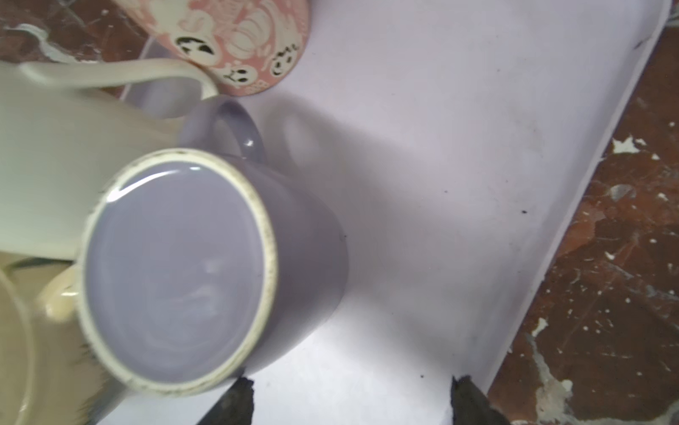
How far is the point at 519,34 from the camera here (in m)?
0.163

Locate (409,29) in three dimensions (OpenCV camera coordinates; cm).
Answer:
(4.3, -10.3, 17.7)

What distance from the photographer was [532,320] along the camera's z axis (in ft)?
0.481

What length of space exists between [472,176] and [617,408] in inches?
5.10

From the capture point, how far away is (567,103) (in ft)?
0.502

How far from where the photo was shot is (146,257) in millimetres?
98

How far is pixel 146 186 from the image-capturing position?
101 mm

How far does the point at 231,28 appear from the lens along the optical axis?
0.144 metres

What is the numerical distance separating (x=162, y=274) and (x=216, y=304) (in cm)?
2.2

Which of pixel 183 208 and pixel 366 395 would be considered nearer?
pixel 183 208

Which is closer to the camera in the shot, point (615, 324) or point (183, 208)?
point (183, 208)

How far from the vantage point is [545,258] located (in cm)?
13.5

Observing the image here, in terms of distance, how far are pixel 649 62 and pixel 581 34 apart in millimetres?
37

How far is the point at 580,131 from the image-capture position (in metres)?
0.150

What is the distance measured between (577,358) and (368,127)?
16.2cm

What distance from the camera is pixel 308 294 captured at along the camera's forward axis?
112mm

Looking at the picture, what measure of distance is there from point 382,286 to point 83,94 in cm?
15.9

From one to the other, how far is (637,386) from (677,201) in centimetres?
8.9

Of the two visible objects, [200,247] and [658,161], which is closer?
[200,247]

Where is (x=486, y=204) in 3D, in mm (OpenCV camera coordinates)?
(81, -4, 156)

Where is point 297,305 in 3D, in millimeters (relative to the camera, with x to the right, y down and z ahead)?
(-15, 32, 104)
